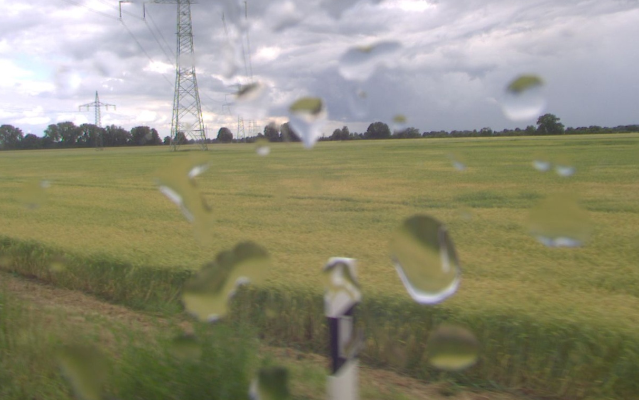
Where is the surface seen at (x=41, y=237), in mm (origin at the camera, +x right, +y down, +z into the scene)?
(-6293, 805, 11725)

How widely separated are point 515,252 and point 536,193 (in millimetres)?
12119

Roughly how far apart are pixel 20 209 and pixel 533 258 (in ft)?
57.3

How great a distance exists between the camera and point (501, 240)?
37.4ft

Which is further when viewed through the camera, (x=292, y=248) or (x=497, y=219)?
(x=497, y=219)

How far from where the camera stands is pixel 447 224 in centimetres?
1357

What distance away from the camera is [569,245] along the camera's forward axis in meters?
10.8

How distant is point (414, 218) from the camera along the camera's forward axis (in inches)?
582

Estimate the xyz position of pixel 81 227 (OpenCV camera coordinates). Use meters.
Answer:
(-6.30, 0.70, 13.72)

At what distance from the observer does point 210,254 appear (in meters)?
9.97

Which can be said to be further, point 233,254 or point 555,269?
point 233,254

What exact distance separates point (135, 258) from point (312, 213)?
8164 millimetres

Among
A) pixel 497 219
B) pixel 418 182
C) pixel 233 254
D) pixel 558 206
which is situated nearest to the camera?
pixel 233 254

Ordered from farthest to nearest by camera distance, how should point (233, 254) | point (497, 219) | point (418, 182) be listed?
point (418, 182)
point (497, 219)
point (233, 254)

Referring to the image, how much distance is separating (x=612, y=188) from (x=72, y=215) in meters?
22.3

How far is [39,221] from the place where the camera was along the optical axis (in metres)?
15.3

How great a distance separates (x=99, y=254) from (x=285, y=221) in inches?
224

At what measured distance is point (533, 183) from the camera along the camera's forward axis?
26799 millimetres

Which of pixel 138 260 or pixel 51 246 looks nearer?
pixel 138 260

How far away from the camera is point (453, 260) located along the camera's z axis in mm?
9345

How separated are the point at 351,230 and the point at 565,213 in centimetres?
705

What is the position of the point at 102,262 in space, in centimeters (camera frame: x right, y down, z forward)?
(-387, 106, 930)

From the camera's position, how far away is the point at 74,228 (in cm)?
1375
